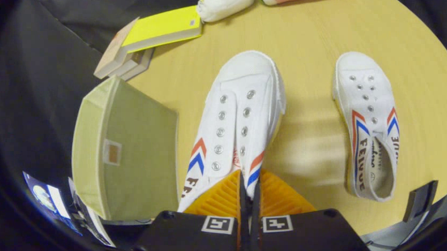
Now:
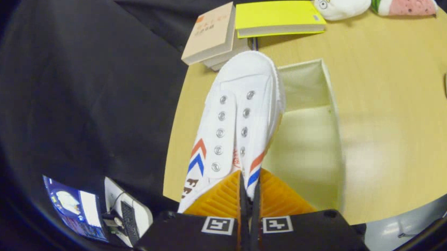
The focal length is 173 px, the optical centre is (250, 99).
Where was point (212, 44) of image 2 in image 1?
[106, 61]
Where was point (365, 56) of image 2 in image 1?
[226, 55]
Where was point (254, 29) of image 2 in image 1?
[133, 45]
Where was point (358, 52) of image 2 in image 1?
[222, 51]
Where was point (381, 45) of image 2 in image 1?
[253, 39]
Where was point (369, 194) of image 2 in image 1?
hidden
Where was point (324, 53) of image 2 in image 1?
[190, 58]
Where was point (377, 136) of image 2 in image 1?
hidden
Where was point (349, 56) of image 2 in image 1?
[210, 58]
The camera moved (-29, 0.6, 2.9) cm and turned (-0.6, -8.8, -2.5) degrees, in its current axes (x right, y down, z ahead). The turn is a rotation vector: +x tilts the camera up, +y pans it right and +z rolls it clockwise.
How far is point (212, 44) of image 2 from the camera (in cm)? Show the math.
Match in image 1: (106, 61)
Lens distortion: too large to triangulate
Depth ≈ 43.2 cm
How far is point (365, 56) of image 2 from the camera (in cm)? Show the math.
Match in image 1: (226, 55)
Lens distortion: too large to triangulate
Depth ≈ 36.3 cm
